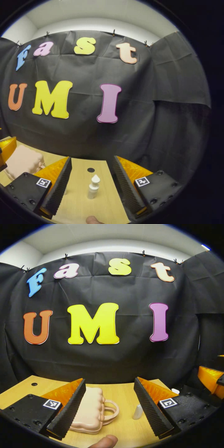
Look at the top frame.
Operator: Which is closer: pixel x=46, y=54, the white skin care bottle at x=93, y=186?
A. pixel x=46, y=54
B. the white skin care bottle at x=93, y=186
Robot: B
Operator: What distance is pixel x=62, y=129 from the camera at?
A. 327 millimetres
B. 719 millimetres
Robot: B
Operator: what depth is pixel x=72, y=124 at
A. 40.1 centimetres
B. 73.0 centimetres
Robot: B
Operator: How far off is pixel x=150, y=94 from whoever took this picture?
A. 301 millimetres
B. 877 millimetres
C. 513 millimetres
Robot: B
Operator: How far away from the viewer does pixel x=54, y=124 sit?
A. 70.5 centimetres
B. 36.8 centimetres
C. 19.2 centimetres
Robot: A
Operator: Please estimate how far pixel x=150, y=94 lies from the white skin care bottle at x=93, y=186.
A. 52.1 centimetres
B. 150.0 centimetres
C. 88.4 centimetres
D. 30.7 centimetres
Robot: C
